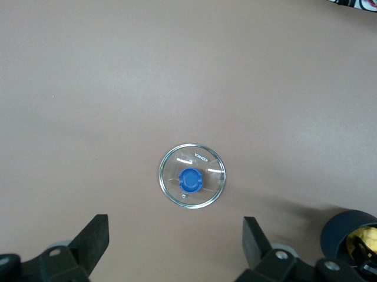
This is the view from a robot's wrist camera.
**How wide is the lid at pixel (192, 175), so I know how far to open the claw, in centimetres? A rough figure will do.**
approx. 17 centimetres

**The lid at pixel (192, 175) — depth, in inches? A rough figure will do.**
approx. 21 inches

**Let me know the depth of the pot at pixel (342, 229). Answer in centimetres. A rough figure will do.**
approx. 52 centimetres

